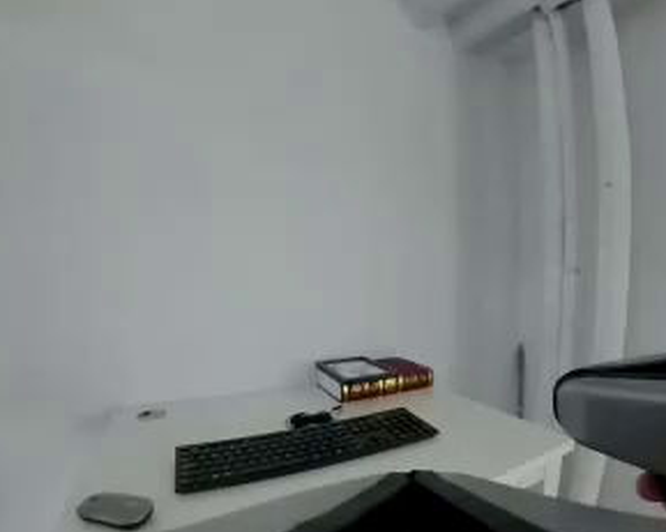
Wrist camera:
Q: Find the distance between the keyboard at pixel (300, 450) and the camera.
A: 20.8 in or so.
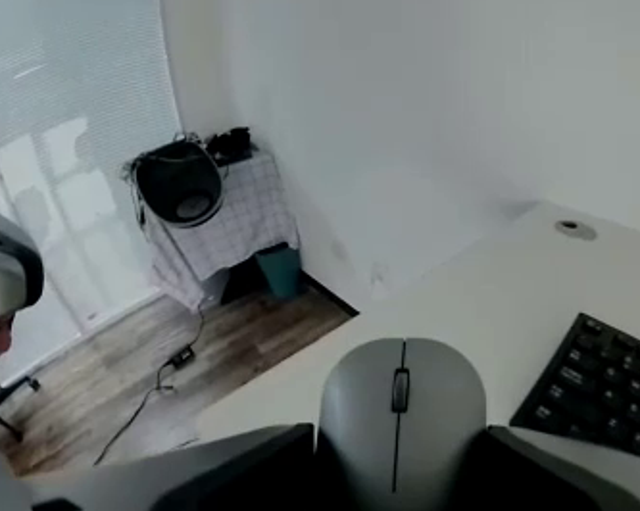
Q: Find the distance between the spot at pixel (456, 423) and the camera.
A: 3.0 in or so.
